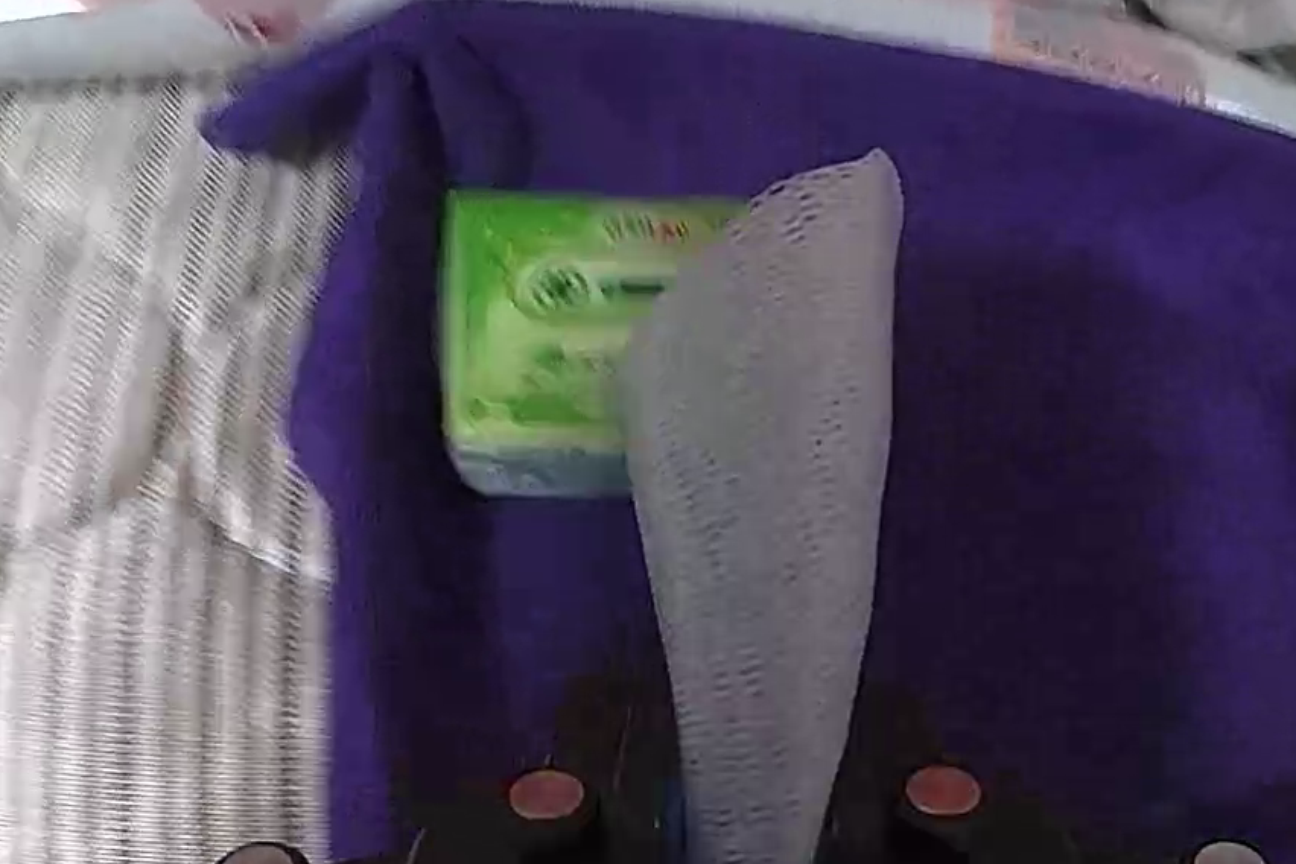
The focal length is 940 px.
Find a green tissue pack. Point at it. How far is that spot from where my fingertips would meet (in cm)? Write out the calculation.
Where the fingertips would meet: at (734, 617), depth ≈ 13.1 cm
Green tissue pack: at (551, 283), depth ≈ 16.7 cm
Forward = object depth − fingertip depth = 16.7 − 13.1 = 3.6 cm
Right of the fingertips ≈ -3.3 cm
Down from the fingertips ≈ -5.1 cm
Distance = √(forward² + right² + down²) = √(3.6² + (-3.3)² + (-5.1)²) = 7.1 cm
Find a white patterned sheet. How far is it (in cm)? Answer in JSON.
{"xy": [9, 317], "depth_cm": 16.1}
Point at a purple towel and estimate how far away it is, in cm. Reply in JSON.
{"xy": [1134, 598], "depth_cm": 20.3}
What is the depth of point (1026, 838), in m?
0.071
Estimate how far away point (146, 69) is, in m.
0.180
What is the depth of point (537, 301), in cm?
16.4
